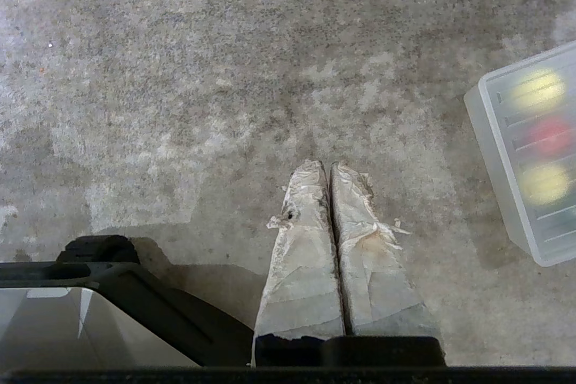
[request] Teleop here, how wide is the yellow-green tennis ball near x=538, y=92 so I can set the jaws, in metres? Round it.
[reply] 0.07
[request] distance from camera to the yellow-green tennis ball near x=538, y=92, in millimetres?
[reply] 450
